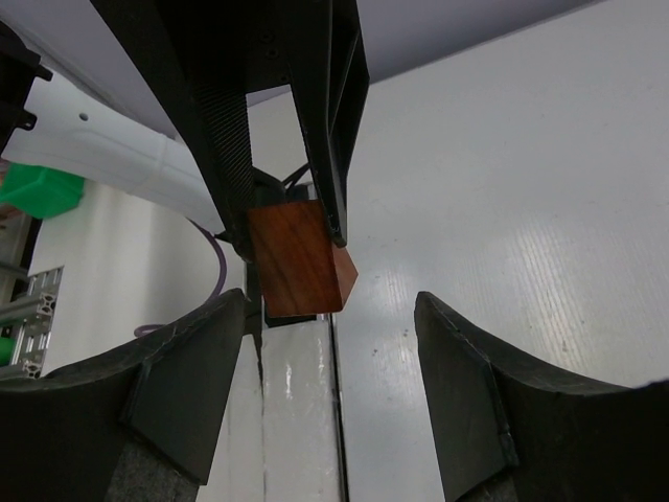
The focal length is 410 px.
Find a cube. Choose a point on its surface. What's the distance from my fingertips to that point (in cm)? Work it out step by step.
Where the fingertips would meet: at (328, 300), depth ≈ 14.9 cm
Cube: at (298, 258), depth ≈ 14.5 cm
Forward = object depth - fingertip depth = 14.5 - 14.9 = -0.4 cm
Right of the fingertips ≈ -1.0 cm
Down from the fingertips ≈ -1.5 cm
Distance = √(forward² + right² + down²) = √((-0.4)² + (-1.0)² + (-1.5)²) = 1.8 cm
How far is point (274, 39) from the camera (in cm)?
15.6
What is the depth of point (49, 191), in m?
0.739
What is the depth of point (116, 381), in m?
0.070
